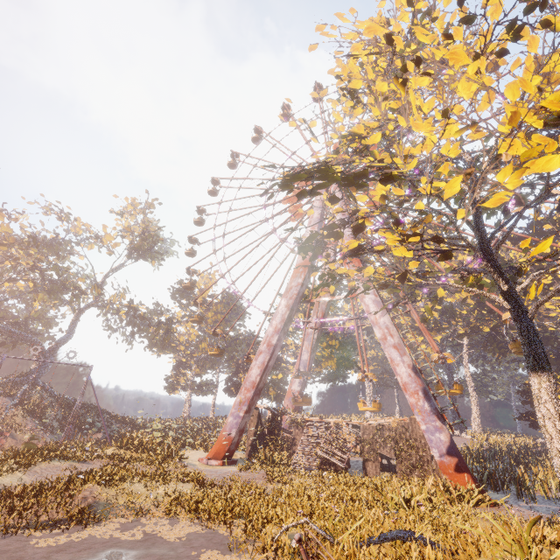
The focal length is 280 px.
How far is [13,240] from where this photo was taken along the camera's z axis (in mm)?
32531

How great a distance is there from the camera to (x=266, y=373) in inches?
865

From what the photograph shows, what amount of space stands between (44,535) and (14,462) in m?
6.69

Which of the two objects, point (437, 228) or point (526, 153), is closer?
point (526, 153)

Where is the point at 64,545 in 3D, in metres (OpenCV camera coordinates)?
(-5.76, 7.09, 7.47)

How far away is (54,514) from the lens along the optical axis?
888 centimetres

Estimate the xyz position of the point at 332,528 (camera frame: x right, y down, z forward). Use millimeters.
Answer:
(1416, 6745, 7613)

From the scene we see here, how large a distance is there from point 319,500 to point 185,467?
8.42 metres

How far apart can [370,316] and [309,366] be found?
10822 mm

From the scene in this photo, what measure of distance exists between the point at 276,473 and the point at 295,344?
63.4 ft

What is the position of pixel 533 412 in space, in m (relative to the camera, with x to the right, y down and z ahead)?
(26.76, 14.00, 29.58)

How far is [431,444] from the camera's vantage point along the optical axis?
578 inches

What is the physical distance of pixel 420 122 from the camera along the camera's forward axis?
7.26 meters

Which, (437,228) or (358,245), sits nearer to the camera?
(358,245)

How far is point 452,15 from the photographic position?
9648 millimetres

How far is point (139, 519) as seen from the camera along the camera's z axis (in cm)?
969

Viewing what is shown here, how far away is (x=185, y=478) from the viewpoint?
1275 centimetres

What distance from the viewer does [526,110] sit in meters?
5.73

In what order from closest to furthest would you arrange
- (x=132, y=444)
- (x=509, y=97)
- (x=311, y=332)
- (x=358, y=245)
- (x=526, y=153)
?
(x=509, y=97) < (x=526, y=153) < (x=358, y=245) < (x=132, y=444) < (x=311, y=332)

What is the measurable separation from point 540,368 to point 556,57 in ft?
25.8

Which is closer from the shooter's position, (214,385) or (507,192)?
(507,192)

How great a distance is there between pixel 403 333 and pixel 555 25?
1788 inches

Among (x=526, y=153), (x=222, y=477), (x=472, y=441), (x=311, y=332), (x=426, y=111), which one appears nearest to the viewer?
(x=526, y=153)
